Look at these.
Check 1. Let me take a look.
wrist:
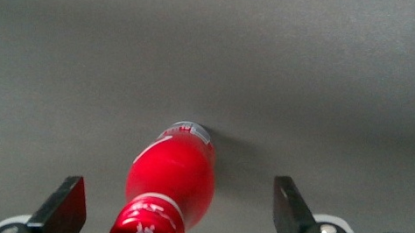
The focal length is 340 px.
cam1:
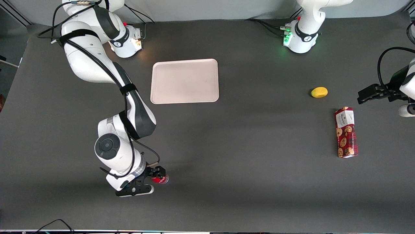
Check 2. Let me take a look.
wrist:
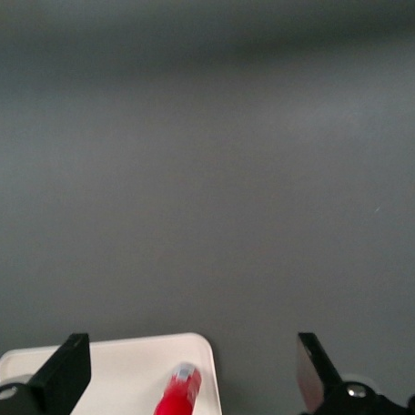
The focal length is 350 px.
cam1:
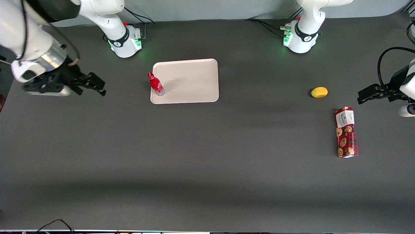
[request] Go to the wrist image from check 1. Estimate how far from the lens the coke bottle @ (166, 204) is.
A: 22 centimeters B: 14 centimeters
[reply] B
